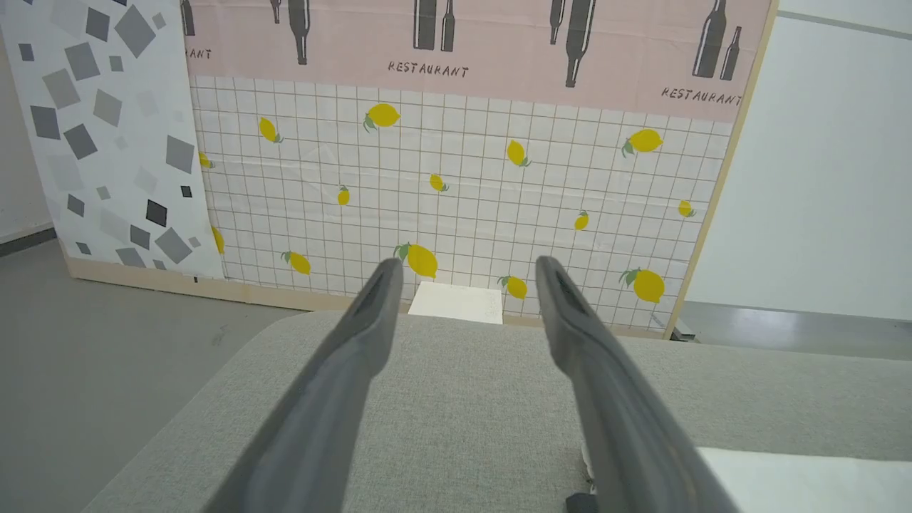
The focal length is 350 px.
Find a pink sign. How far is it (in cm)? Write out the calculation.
Position in the image: (644, 55)
Endpoints: (189, 60), (753, 60)
Apparent size = 753 - 189 = 564 px
True size ≈ 124.2 cm
Depth = focal length · true size / apparent size = 350 · 124.2 / 564 = 77.1 cm
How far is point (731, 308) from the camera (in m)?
1.090
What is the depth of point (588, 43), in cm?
71.8
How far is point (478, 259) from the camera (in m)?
0.915
